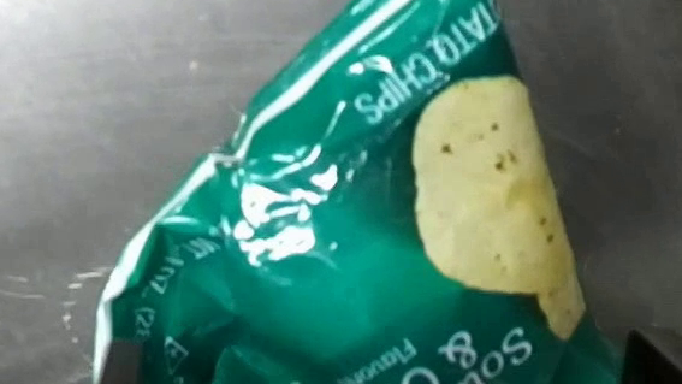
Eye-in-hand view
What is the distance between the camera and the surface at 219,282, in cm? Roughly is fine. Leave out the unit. 17
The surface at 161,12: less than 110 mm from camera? no
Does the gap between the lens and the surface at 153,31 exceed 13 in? no
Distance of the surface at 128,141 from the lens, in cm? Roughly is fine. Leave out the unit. 22
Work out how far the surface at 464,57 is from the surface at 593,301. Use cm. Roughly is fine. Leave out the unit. 10
